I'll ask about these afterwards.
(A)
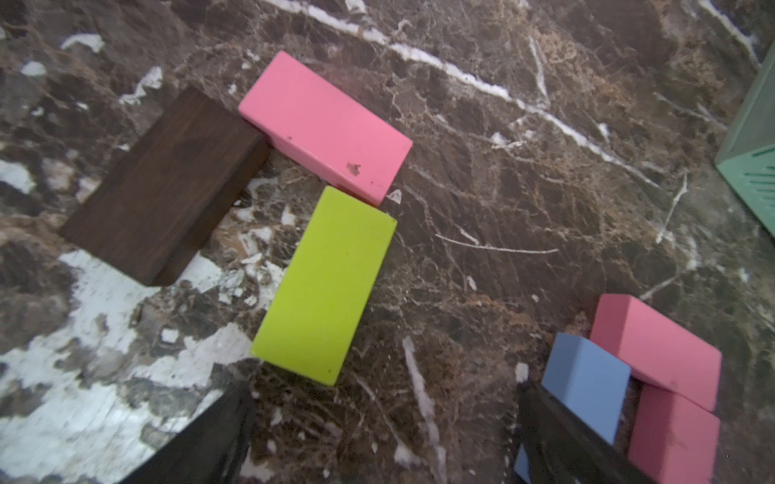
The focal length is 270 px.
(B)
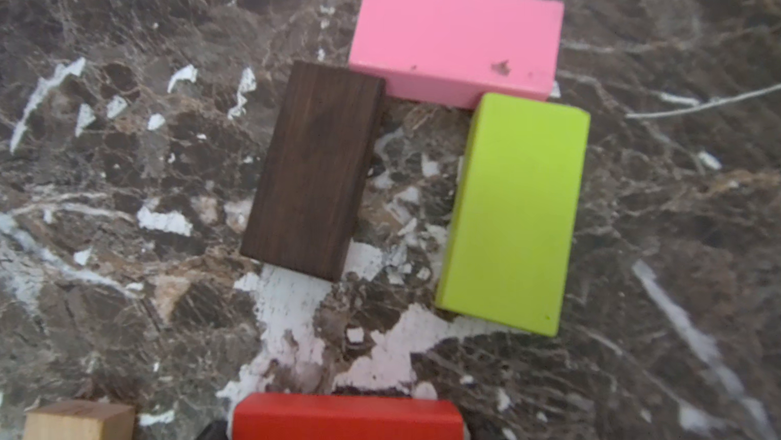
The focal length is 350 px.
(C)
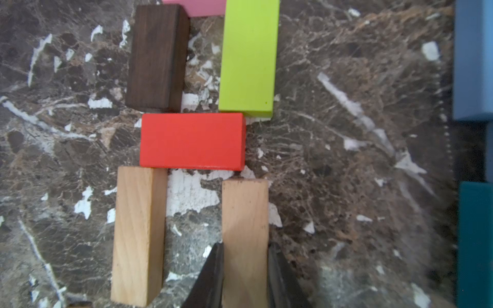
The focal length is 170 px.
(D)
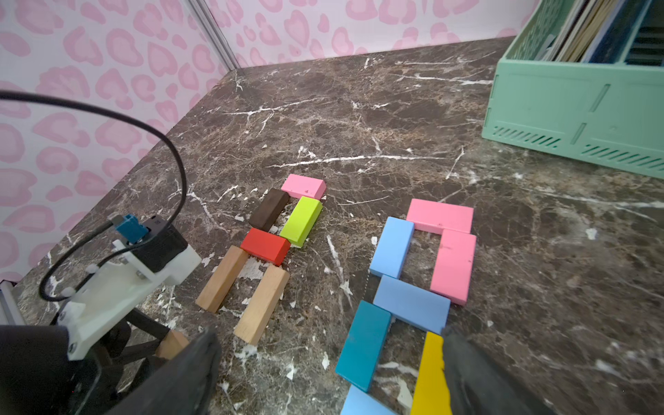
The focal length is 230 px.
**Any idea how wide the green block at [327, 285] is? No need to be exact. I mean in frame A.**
Around 3 centimetres.

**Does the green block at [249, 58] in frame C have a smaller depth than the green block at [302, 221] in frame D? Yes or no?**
Yes.

